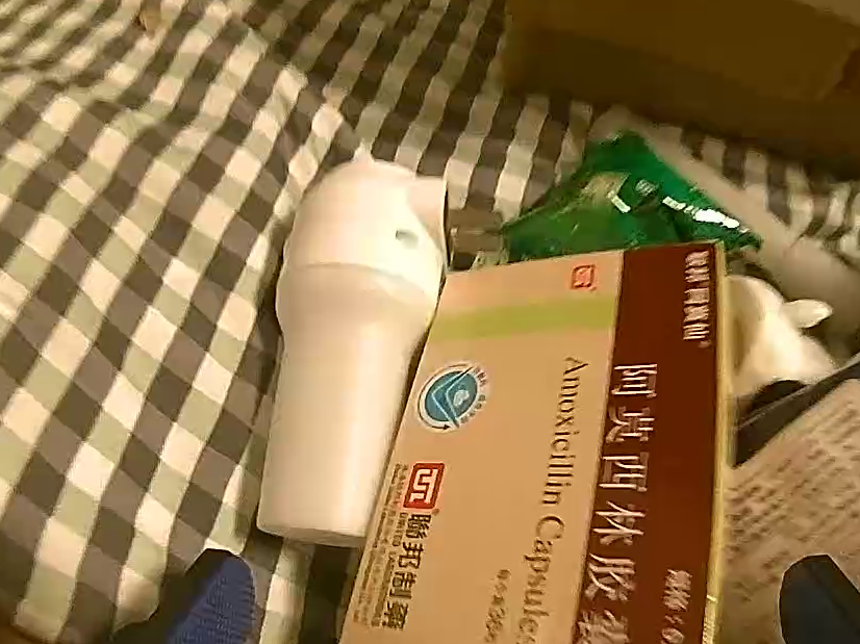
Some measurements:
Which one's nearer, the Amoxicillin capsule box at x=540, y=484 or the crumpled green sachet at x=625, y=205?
the Amoxicillin capsule box
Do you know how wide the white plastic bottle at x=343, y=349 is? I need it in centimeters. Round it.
3 cm
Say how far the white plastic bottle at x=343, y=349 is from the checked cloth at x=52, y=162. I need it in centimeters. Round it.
9 cm
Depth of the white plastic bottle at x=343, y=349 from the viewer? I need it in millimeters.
143 mm
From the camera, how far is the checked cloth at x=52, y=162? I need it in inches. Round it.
5 in
